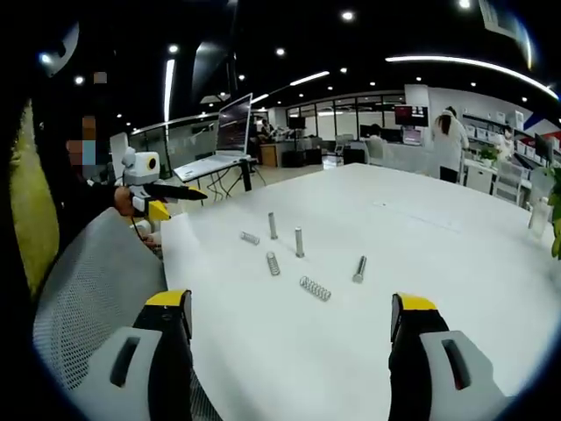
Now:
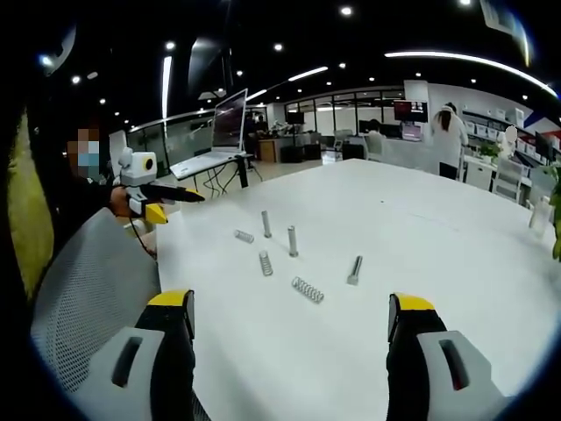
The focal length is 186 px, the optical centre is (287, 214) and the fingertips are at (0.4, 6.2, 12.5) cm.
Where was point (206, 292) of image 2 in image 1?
[213, 292]
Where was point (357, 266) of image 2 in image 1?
[362, 265]
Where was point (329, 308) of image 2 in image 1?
[335, 306]
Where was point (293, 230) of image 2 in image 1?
[300, 231]
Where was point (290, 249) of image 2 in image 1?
[297, 250]
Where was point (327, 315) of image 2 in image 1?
[332, 314]
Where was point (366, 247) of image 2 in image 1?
[370, 248]
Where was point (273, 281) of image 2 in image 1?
[279, 280]
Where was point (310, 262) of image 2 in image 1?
[316, 262]
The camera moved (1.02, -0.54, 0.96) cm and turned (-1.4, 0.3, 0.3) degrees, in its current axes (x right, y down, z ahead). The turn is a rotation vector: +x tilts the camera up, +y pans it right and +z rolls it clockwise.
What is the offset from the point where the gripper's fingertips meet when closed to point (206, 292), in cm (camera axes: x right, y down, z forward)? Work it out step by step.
In image 1: (213, 292)
Lens distortion: too large to triangulate
Estimated depth ≈ 25.8 cm
Right of the camera ≈ -13.0 cm
Down from the camera ≈ 12.5 cm
Offset = (right, down, depth) - fingertips = (-13.0, 12.5, 25.8) - (0.4, 6.2, 12.5) = (-13.4, 6.3, 13.3) cm
Between the fingers? no
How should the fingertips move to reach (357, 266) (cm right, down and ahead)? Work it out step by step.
In image 1: (362, 265)
Lens distortion: small
Corrected for the turn = (362, 265) rotated by (1.4, -0.3, -0.3) degrees = (361, 260)
Parallax in y = 260 - 266 = -6 px, too small to triangulate
Estimated depth ≈ 27.7 cm
Right of the camera ≈ 11.3 cm
Down from the camera ≈ 8.4 cm
Offset = (right, down, depth) - fingertips = (11.3, 8.4, 27.7) - (0.4, 6.2, 12.5) = (10.9, 2.2, 15.2) cm
Between the fingers? no
